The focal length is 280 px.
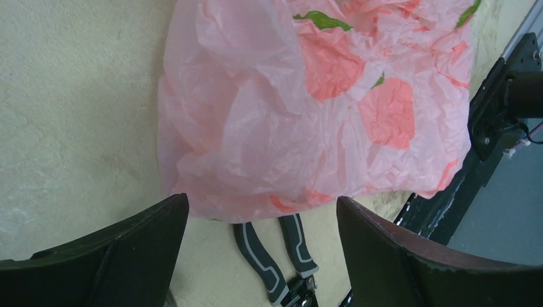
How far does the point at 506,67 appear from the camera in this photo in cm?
38.3

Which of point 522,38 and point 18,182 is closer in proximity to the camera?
point 18,182

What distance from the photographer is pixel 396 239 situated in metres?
0.086

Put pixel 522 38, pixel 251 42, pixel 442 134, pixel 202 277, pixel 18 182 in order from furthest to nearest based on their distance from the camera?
pixel 522 38 → pixel 442 134 → pixel 202 277 → pixel 18 182 → pixel 251 42

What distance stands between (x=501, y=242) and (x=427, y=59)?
1.409ft

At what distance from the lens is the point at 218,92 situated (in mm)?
124

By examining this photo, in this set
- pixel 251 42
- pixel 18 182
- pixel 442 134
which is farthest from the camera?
pixel 442 134

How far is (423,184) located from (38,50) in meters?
0.289

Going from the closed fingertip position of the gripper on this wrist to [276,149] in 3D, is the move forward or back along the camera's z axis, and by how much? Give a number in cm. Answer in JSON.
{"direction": "back", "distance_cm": 1.9}

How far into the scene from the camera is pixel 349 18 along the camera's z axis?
17.6cm

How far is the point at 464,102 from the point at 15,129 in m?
0.327

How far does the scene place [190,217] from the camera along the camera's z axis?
0.654 feet

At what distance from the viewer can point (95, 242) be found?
0.266 ft

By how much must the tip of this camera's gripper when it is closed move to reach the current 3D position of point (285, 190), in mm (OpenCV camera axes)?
(13, -7, -8)

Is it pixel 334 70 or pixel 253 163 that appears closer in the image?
pixel 253 163

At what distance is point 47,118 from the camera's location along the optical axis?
0.151 meters

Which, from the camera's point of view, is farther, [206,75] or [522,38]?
[522,38]

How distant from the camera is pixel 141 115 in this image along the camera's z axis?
174 mm

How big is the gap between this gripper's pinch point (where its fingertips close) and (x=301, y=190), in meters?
0.023

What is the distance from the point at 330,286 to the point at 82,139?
25.7 cm

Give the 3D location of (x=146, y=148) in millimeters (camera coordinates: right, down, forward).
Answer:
(-84, -5, 178)

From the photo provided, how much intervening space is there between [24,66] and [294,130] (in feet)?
0.478

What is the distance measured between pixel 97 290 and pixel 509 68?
51.1 centimetres

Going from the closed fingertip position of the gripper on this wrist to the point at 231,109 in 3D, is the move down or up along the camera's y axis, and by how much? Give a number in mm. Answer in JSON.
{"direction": "up", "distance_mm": 45}

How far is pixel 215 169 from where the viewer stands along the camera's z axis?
0.129 m

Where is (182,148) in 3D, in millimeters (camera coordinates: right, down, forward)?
(-51, -4, 151)

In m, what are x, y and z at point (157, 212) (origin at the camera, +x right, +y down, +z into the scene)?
(-0.048, 0.023, 0.110)
